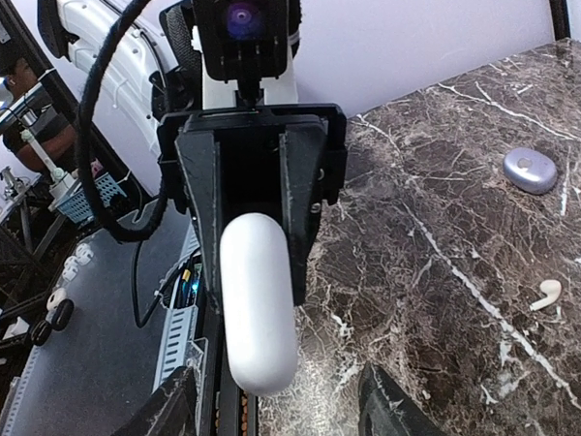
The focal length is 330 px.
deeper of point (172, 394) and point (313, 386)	point (313, 386)
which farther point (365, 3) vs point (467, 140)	point (365, 3)
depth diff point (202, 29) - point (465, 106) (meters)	-0.329
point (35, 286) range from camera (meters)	2.556
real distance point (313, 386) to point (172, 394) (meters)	0.203
